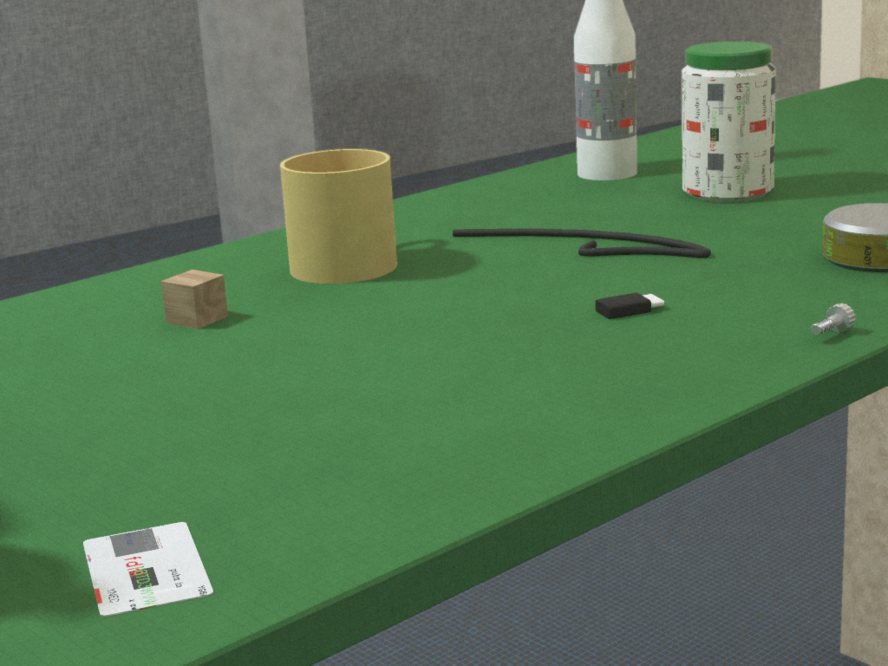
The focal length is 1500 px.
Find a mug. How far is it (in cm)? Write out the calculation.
Pixel: (339, 215)
Edges: (285, 220), (393, 212)
Size in pixels = sqrt((393 - 285)^2 + (220 - 212)^2) = 108 px
Actual size: about 8.6 cm
Distance = focal length * actual size / size in pixels = 1500 * 8.6 / 108 = 119.4 cm
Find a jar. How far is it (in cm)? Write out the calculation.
Pixel: (728, 121)
Edges: (728, 42), (728, 202)
Size in pixels = 202 - 42 = 160 px
Actual size: about 14.6 cm
Distance = focal length * actual size / size in pixels = 1500 * 14.6 / 160 = 136.9 cm
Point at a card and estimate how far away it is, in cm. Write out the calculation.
Pixel: (146, 569)
Edges: (92, 579), (199, 557)
Size in pixels = sqrt((199 - 92)^2 + (579 - 557)^2) = 109 px
Actual size: about 5.3 cm
Distance = focal length * actual size / size in pixels = 1500 * 5.3 / 109 = 72.9 cm
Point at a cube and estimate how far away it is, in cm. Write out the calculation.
Pixel: (194, 298)
Edges: (164, 302), (225, 295)
Size in pixels = sqrt((225 - 164)^2 + (302 - 295)^2) = 61 px
Actual size: about 4.6 cm
Distance = focal length * actual size / size in pixels = 1500 * 4.6 / 61 = 113.1 cm
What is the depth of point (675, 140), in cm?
164.9
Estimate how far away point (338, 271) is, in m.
1.201
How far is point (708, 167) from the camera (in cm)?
137.0
